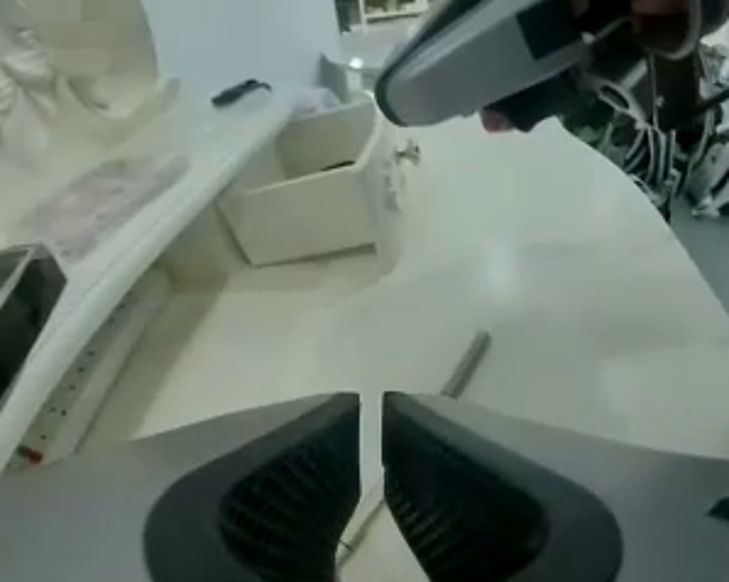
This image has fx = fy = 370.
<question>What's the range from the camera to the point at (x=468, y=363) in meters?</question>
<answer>0.186</answer>
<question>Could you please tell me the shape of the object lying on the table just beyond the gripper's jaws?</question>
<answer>Long, thin and straight, like a rod</answer>
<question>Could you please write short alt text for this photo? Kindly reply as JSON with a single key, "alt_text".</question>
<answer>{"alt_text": "Wrist-camera view of dark gripper jaws over a pale tabletop, with a thin rod-like object beneath them and an open white drawer behind."}</answer>
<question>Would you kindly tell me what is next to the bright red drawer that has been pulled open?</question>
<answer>The open drawer is white, not red.</answer>
